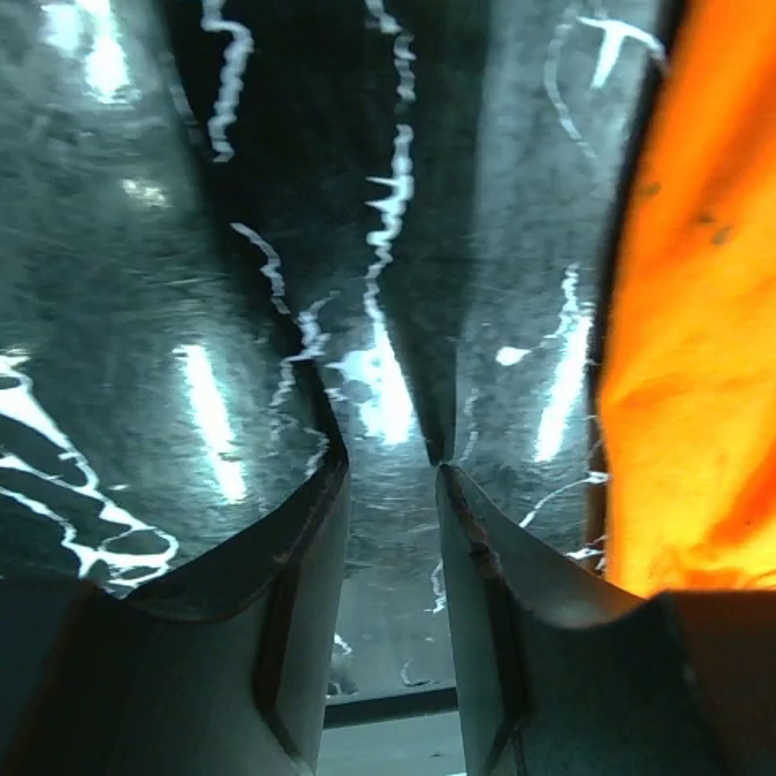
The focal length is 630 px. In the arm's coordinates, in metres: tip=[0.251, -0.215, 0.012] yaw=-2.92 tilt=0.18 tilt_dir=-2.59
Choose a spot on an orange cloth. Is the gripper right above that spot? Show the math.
Orange cloth: pixel (755, 392)
Spot straight below the gripper: (387, 468)
Error right in the image ≈ 0.081 m
Error up in the image ≈ 0.023 m
Image right, in the arm's axes = (cos(yaw), sin(yaw)) = (cos(-2.92), sin(-2.92)) = (-0.976, -0.220)
Image up, in the arm's axes = (-sin(yaw), cos(yaw)) = (0.220, -0.976)
Move = error right * image right + error up * image up = 0.081 * (-0.976, -0.220) + 0.023 * (0.220, -0.976) = (-0.074, -0.040) m
Target = tip + move = (0.251, -0.215) + (-0.074, -0.040) = (0.177, -0.255) m
Length of the move = sqrt((-0.074)^2 + (-0.040)^2) = 0.084 m
Lined up (within 0.02 m)? 0.084 >= 0.02, so no
